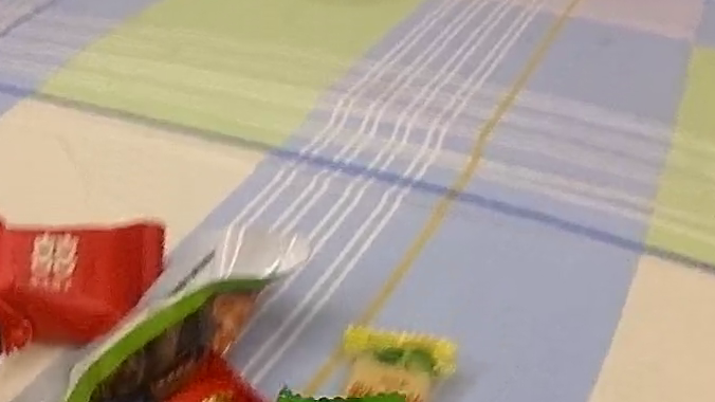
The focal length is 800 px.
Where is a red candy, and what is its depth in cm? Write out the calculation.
Pixel: (68, 281)
Edges: (58, 342), (67, 228)
Apparent size = √((67 − 58)² + (342 − 228)²) = 114 px
Actual size ≈ 3.6 cm
Distance from the camera = focal length × actual size ÷ apparent size = 800 × 3.6 ÷ 114 = 25.3 cm
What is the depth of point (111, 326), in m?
0.23
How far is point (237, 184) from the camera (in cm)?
30.3
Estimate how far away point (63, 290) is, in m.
0.23
